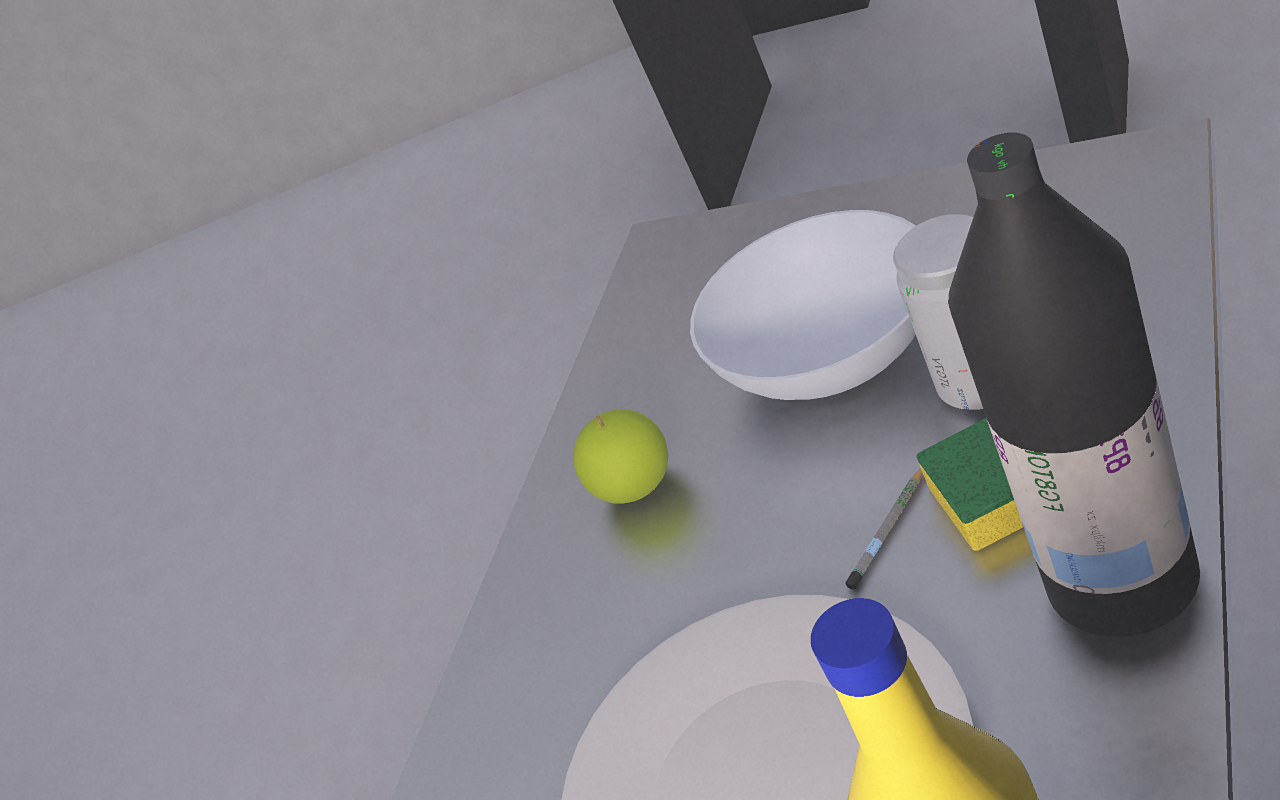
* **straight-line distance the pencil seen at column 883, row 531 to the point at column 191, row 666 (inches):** 59
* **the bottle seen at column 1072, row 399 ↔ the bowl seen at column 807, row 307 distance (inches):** 18
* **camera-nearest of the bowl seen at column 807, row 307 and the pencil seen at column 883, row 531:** pencil
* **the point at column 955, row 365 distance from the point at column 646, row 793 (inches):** 14
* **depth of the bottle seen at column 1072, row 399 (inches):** 26
